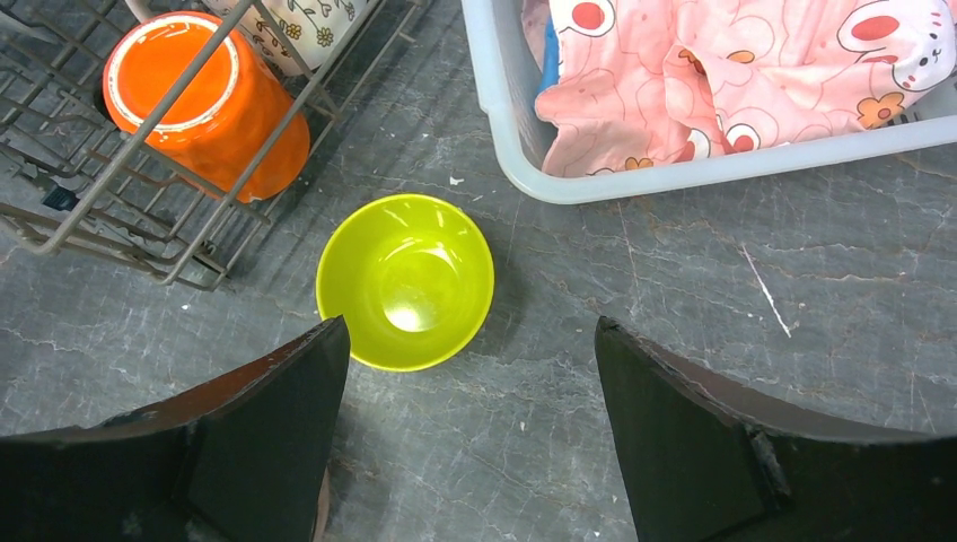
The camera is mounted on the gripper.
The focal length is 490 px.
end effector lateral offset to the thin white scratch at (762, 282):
Right: 0.197 m
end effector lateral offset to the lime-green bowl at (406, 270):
Left: 0.048 m
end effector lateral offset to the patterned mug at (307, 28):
Left: 0.108 m
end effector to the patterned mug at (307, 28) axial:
0.240 m
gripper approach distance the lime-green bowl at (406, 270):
0.140 m
